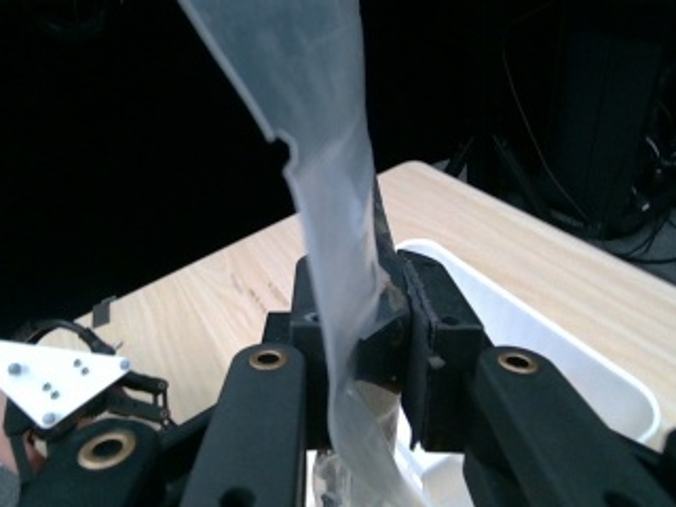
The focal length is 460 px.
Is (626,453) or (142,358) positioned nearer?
(626,453)

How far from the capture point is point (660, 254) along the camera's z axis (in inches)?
54.60

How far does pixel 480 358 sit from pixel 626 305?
0.456 m

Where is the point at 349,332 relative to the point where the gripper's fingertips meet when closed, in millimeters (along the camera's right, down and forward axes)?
(-2, 7, -33)

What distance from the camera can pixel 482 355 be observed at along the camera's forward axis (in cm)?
7.4

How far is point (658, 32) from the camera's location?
41.86 inches

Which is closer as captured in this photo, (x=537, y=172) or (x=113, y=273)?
(x=113, y=273)

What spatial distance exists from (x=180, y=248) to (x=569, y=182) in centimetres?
117.1

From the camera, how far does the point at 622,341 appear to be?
0.420 meters

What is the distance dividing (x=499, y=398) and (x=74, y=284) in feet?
4.037

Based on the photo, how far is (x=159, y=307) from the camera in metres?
0.573

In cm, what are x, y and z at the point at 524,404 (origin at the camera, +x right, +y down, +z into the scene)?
(2.5, 2.0, 6.3)

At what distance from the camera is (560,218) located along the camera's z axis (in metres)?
1.533

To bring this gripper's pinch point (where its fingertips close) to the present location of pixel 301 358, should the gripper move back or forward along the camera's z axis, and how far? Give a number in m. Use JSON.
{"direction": "back", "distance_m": 0.040}

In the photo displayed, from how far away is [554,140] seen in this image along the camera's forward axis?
140.7 cm

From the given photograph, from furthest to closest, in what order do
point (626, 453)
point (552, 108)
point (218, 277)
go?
point (552, 108)
point (218, 277)
point (626, 453)

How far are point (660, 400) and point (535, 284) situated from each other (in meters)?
0.154

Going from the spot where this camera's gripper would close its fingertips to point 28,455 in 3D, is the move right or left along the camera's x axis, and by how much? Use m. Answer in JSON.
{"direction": "left", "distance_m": 0.214}

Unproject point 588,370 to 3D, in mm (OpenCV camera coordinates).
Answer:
(169, 79, 316)

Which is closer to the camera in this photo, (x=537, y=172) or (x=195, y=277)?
(x=195, y=277)

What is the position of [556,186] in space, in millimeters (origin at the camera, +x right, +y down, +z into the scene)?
(691, -211, 1478)

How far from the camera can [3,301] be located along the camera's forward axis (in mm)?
1025

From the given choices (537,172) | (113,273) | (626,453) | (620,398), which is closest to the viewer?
(626,453)

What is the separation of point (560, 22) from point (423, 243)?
1104mm

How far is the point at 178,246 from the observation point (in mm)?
1196

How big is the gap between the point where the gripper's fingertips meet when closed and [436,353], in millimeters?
39

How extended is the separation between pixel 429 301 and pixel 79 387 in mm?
287
